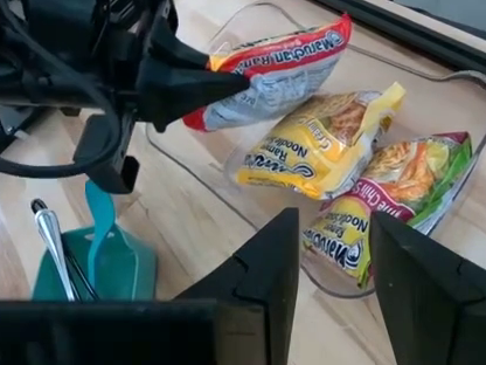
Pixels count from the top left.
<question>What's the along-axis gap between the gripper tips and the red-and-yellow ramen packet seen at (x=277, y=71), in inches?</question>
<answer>8.0</answer>
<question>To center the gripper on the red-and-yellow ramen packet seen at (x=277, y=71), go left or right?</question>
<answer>left</answer>
